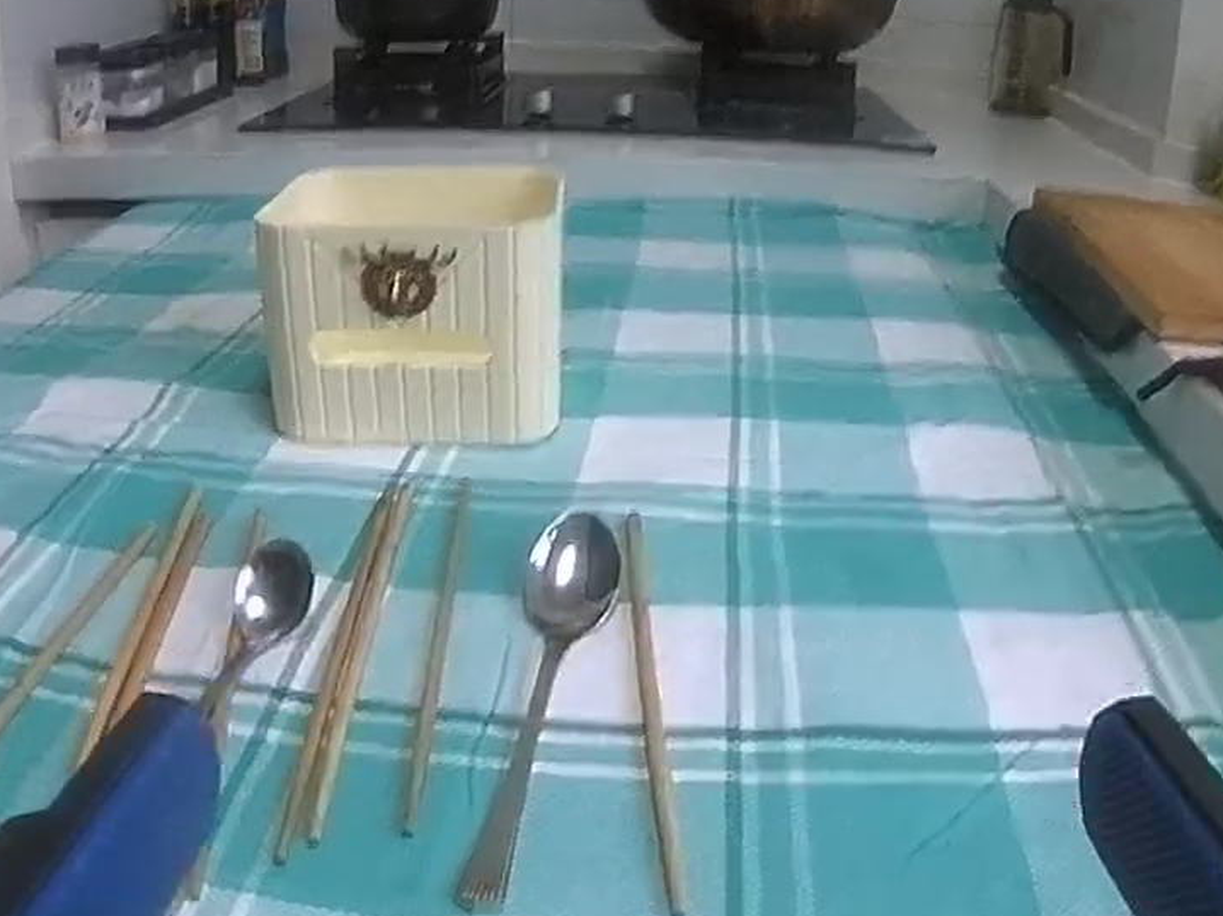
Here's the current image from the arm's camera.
[INFO] the cream utensil holder at pixel (411,283)_width (millimeters): 156
[INFO] the cream utensil holder at pixel (411,283) camera range (millimeters): 516
[INFO] nearer to lens (the wooden cutting board at pixel (1206,276) / the black stove at pixel (459,91)): wooden cutting board
